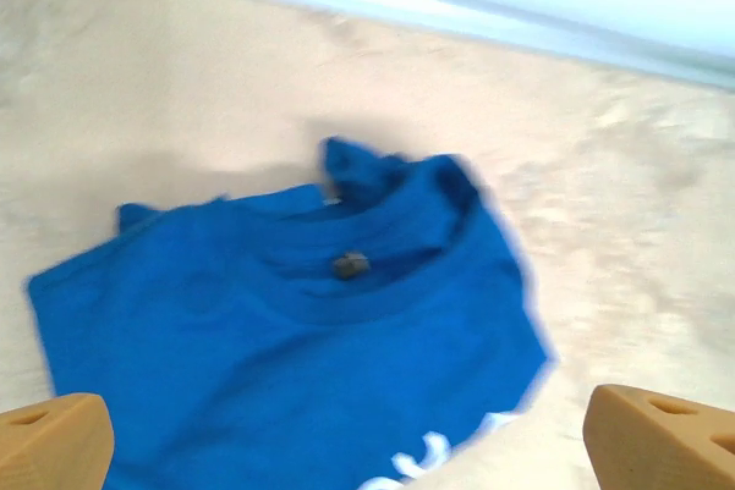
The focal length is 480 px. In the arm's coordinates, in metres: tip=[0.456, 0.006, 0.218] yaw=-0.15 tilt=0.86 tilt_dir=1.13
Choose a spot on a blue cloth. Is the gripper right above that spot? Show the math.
Blue cloth: at (265, 383)
Spot straight below the gripper: (246, 411)
Error right in the image ~ 0.008 m
Error up in the image ~ 0.012 m
Image right, in the arm's axes = (cos(yaw), sin(yaw)) = (cos(-0.15), sin(-0.15)) = (0.989, -0.149)
Image up, in the arm's axes = (-sin(yaw), cos(yaw)) = (0.149, 0.989)
Move = error right * image right + error up * image up = 0.008 * (0.989, -0.149) + 0.012 * (0.149, 0.989) = (0.010, 0.011) m
Target = tip + move = (0.456, 0.006) + (0.010, 0.011) = (0.466, 0.017) m
Length of the move = sqrt(0.010**2 + 0.011**2) = 0.015 m
Lined up (within 0.02 m)? 0.015 < 0.02, so yes
